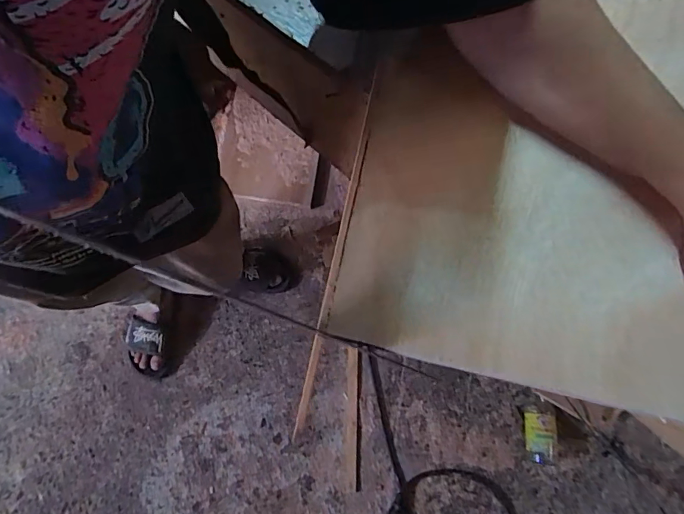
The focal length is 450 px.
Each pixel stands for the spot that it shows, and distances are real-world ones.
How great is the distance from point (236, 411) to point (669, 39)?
95.1 cm

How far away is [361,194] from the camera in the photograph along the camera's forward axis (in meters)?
0.297

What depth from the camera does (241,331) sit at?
104.2cm

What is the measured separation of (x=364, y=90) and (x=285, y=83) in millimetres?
193

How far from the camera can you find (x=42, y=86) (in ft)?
0.584

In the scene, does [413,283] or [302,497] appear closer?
[413,283]

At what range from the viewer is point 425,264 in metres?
0.293

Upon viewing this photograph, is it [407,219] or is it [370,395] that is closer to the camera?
[407,219]

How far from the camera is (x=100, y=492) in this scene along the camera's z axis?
0.933m

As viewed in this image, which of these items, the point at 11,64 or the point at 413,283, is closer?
the point at 11,64

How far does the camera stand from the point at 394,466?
3.272 feet

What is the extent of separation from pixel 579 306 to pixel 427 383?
2.614 feet

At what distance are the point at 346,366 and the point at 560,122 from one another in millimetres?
816

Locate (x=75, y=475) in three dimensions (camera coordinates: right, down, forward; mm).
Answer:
(-561, 458, 934)

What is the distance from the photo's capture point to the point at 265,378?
102.1 centimetres

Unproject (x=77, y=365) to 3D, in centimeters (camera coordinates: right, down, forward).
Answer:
(-59.6, 24.3, 98.6)

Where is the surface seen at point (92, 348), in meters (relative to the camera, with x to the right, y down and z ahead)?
(-0.567, 0.207, 0.996)

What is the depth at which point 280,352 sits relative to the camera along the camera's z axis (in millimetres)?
1038

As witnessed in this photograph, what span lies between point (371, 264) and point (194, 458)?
86.8cm

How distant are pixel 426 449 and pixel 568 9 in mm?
926

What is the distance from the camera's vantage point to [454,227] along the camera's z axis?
301 mm

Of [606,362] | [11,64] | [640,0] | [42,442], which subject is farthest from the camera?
[42,442]

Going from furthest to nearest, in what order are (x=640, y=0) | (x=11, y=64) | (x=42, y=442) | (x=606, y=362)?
(x=42, y=442), (x=640, y=0), (x=606, y=362), (x=11, y=64)
